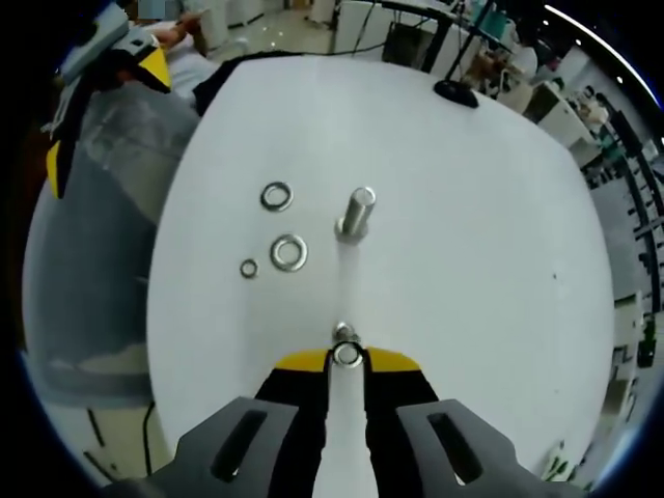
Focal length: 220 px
From point (391, 127) to the small washer located at (344, 356) it is 291 mm.
Measured in 3D, the distance from point (499, 260) to point (309, 268) is 234 mm.
Along the camera's viewing axis, point (391, 127) is 269 mm out.
Seen from the camera, point (233, 357) lies at a depth of 172 mm.
The real-world distance between point (514, 217) and point (273, 259) is approximately 335 mm.
The camera's distance to point (309, 268) comes out to 203 mm.
Point (414, 158) sits deeper in the scene than point (273, 259), by 55 mm.
Between point (499, 260) and the small washer located at (344, 356), the object deeper in the scene is point (499, 260).
